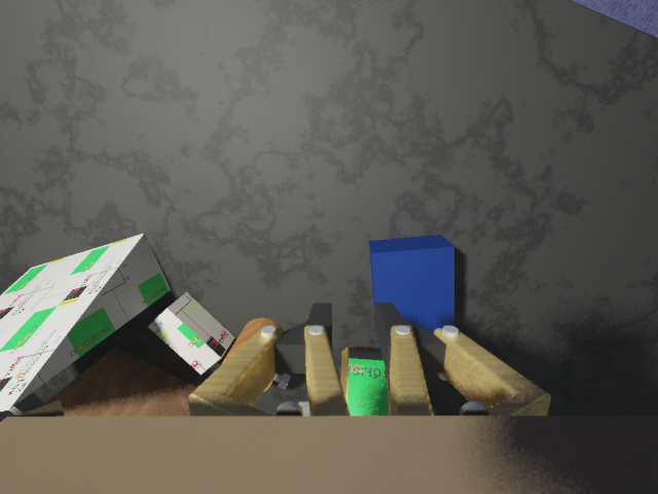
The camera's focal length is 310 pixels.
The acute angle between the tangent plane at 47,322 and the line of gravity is 22°.
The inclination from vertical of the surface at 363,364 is 8°.
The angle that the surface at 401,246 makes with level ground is 89°.
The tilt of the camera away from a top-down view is 17°.
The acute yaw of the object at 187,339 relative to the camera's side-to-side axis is 48°.
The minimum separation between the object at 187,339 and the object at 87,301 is 1.0 cm.
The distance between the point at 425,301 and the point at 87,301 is 21.6 cm.
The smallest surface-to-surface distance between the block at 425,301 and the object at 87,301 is 16.8 cm.
